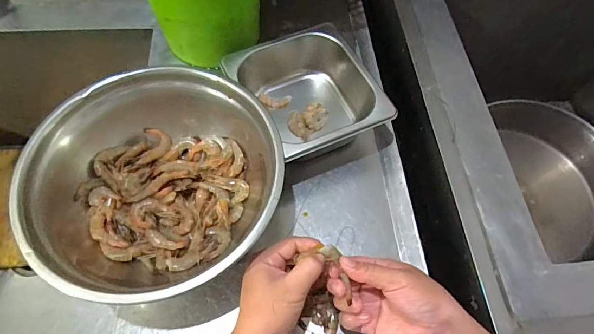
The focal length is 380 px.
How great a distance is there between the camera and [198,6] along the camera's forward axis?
45.7 cm

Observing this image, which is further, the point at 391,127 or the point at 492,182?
the point at 391,127

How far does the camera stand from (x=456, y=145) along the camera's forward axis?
1.392 ft

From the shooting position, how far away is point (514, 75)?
31.52 inches

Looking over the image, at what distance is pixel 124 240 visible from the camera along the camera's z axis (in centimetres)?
39.9

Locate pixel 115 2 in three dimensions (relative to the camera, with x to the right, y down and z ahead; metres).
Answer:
(-0.289, -0.262, 0.608)

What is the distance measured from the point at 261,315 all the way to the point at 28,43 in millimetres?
722

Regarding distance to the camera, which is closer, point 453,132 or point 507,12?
point 453,132

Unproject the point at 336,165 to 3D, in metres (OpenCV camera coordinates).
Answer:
(0.051, -0.002, 0.489)

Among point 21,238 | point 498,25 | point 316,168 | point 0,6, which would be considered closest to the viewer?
point 21,238

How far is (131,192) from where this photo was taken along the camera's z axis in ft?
1.320

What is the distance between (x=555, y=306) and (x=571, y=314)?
1.5cm

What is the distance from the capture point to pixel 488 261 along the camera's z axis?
14.29 inches

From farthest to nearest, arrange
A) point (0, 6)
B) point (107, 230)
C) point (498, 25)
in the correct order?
point (498, 25) > point (0, 6) > point (107, 230)

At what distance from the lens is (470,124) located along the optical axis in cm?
43.8

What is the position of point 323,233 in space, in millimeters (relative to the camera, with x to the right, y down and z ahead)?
(30, 75, 432)

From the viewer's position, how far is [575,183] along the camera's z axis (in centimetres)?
71.0

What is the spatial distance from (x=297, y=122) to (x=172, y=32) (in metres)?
0.206

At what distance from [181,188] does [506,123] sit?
27.52 inches

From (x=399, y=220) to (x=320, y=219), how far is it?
92mm

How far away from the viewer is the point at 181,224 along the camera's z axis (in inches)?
15.89

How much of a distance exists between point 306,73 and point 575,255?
0.599 m

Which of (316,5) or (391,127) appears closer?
(391,127)
